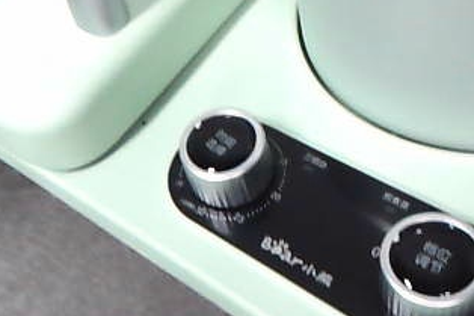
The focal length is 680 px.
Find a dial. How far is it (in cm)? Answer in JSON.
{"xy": [224, 147], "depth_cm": 24.9}
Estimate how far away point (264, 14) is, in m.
0.31
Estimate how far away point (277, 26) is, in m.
0.30
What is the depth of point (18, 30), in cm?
28.7
